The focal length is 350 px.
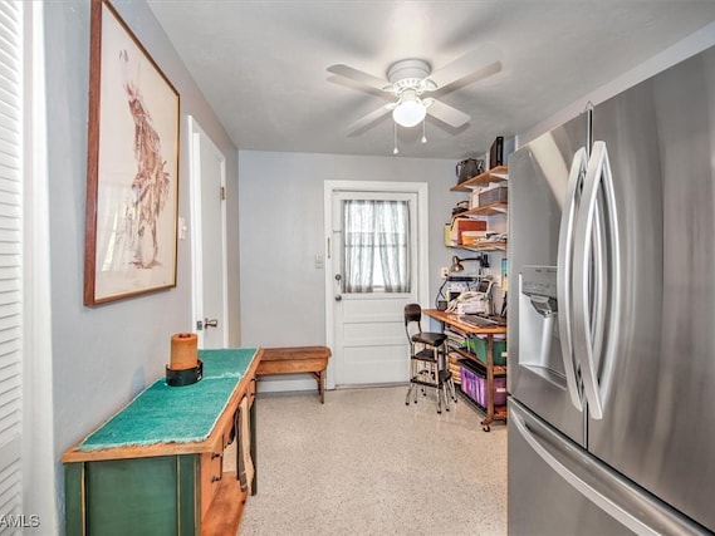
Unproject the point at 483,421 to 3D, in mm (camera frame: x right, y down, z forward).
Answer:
(999, 1224, 2764)

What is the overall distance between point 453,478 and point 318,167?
2.84m

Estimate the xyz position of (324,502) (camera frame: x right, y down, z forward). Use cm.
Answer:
(-18, 129, 189)

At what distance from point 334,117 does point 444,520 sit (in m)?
2.61

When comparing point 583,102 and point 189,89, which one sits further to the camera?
point 583,102

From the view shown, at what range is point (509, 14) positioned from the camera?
1508mm

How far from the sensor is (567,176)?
1.06m

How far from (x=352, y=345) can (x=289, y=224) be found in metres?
1.40

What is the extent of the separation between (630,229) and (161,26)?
1.95m

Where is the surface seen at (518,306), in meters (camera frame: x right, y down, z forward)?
(0.63, 0.15, 1.36)

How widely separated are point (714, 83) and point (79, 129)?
4.93 feet

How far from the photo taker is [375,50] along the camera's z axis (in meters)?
1.74

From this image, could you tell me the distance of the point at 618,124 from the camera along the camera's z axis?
0.90 meters

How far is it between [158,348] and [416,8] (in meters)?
1.81

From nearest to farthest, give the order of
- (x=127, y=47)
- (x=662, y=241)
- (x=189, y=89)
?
1. (x=662, y=241)
2. (x=127, y=47)
3. (x=189, y=89)

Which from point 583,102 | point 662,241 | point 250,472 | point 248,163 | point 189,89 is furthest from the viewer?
point 248,163

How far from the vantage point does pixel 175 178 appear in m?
1.61

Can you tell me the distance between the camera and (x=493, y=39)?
1.68 meters

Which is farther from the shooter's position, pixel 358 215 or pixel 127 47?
pixel 358 215

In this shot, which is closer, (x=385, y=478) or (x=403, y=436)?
(x=385, y=478)

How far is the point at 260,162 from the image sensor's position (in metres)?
3.38

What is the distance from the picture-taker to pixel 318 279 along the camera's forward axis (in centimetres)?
349

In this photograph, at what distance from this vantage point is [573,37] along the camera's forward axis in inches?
66.4
